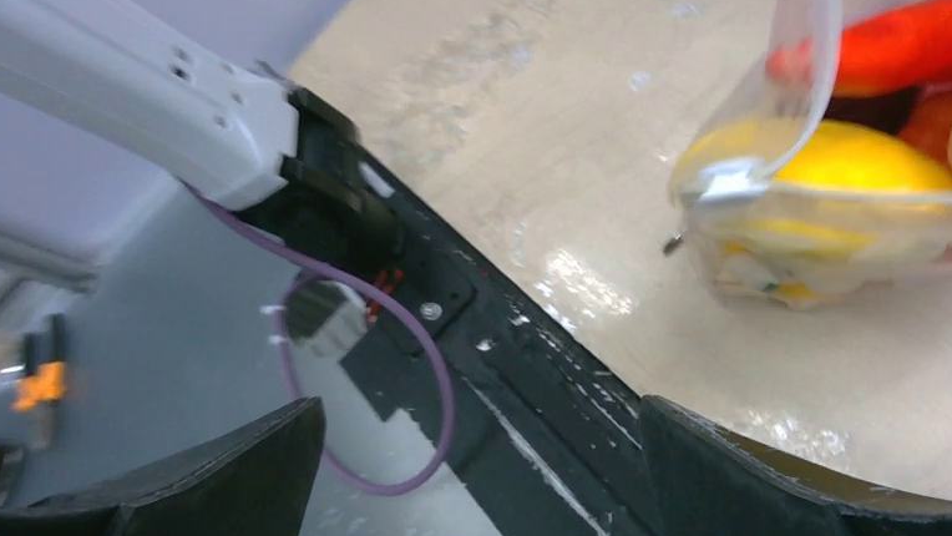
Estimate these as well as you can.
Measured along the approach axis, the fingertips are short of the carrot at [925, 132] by 4 inches.
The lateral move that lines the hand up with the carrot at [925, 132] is 7 inches to the right.
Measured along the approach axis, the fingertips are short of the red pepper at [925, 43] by 4 inches.
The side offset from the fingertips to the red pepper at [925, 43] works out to 6 inches to the right.
